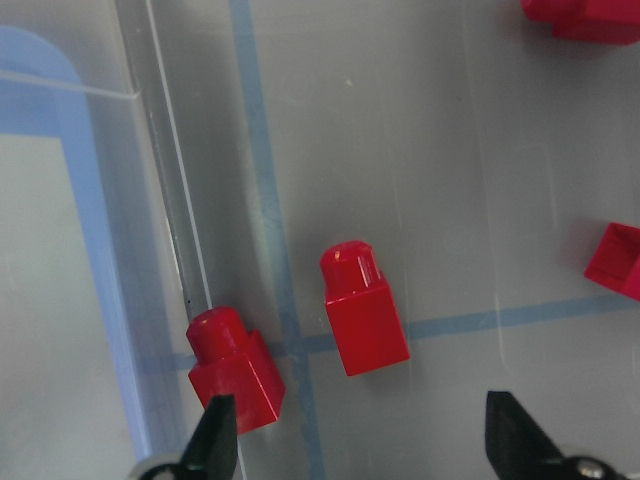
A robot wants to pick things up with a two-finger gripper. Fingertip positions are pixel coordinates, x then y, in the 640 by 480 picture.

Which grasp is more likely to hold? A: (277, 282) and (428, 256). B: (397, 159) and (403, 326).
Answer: A

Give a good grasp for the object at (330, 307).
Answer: [[307, 307], [408, 279]]

